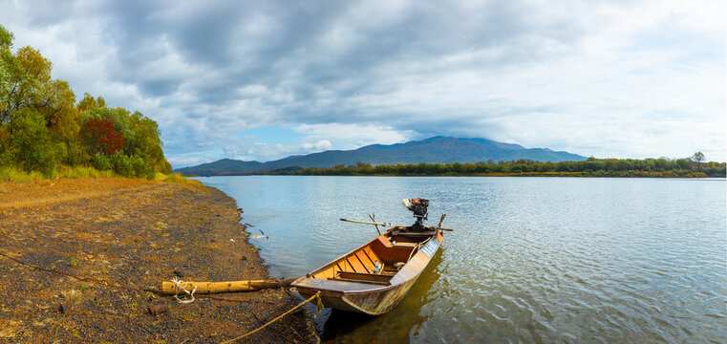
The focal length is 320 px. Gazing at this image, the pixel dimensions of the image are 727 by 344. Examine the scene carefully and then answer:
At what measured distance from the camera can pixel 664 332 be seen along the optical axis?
27.9ft

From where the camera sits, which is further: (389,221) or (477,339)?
(389,221)

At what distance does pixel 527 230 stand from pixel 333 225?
1347 cm

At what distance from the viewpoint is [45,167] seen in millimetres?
24734

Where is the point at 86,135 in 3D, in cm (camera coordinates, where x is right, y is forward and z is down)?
(-3239, 3788, -430)

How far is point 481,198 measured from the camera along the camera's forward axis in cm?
4412

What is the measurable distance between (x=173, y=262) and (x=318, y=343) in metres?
6.38

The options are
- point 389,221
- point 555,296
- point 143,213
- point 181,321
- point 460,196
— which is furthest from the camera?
point 460,196

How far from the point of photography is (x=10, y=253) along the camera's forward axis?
807 cm

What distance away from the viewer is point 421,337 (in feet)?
26.9

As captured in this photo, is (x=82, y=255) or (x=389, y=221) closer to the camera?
(x=82, y=255)

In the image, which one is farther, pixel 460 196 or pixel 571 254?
pixel 460 196

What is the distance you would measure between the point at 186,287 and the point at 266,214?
22447 millimetres

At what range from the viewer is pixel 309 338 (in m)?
7.67

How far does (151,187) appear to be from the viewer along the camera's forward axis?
32.8 metres

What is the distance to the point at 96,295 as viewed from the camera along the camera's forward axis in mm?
7219

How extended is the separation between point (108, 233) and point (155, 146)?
4844cm

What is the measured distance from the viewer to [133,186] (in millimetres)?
30984

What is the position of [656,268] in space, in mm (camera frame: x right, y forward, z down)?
(12278, 13562, 4059)

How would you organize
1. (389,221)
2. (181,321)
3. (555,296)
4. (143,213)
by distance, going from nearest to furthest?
1. (181,321)
2. (555,296)
3. (143,213)
4. (389,221)

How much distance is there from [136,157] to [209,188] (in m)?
16.6

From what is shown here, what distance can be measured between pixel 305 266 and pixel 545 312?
898 cm

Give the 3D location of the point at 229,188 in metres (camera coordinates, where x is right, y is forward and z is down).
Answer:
(-31.35, 75.94, 3.92)
